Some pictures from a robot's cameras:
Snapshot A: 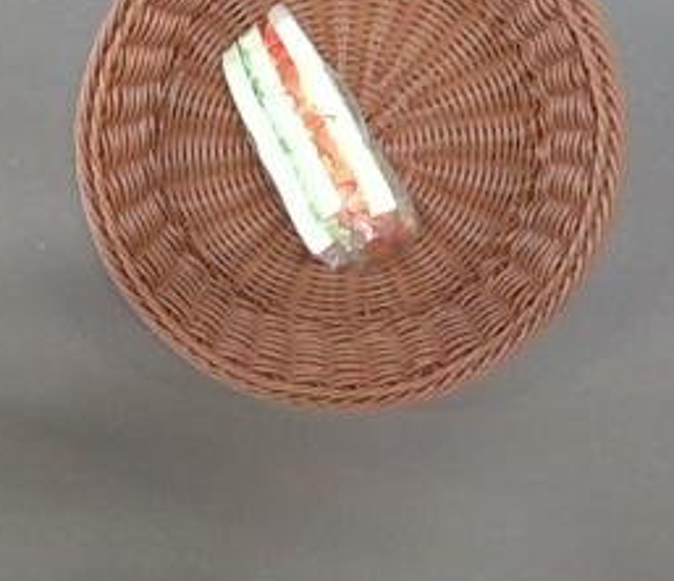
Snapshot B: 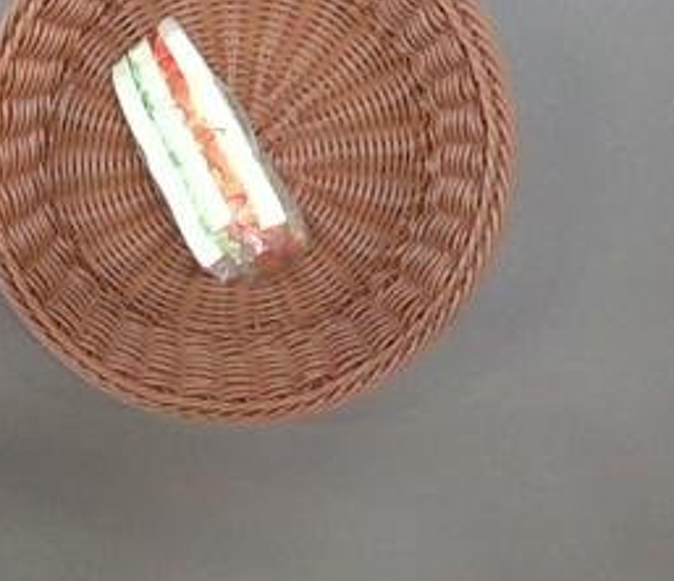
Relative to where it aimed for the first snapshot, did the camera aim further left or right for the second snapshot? right
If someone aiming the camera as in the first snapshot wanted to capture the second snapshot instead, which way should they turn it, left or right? right
